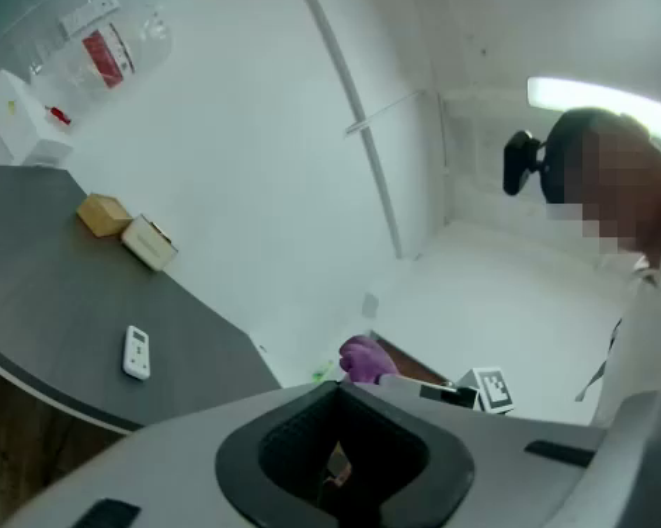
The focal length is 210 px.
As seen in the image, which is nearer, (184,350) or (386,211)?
(184,350)

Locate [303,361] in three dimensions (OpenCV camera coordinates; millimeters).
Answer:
(-215, 778, 1579)

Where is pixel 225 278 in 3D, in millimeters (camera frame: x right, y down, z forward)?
(-536, 70, 1014)

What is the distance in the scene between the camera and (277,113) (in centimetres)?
90.4

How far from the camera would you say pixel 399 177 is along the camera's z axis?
1530 mm

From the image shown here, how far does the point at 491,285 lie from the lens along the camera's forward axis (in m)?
1.668

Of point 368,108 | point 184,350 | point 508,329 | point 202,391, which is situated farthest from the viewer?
point 508,329

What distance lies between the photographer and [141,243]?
2.047 ft

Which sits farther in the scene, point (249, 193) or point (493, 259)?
point (493, 259)

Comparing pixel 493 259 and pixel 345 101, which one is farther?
pixel 493 259

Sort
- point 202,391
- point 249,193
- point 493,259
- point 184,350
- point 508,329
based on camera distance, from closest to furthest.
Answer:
point 202,391, point 184,350, point 249,193, point 508,329, point 493,259

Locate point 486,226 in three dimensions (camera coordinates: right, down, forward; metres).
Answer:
(1.768, -0.450, 2.094)

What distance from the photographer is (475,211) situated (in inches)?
82.64

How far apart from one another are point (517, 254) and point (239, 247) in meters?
2.477

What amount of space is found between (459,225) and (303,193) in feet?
6.444

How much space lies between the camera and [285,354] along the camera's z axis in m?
1.430

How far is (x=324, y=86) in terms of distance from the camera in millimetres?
989

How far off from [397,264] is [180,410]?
191.5 centimetres

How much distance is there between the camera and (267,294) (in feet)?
3.945

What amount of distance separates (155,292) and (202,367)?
1.048 feet

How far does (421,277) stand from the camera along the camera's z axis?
195.5cm

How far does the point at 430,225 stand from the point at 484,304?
3.070ft

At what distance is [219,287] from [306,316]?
25.75 inches
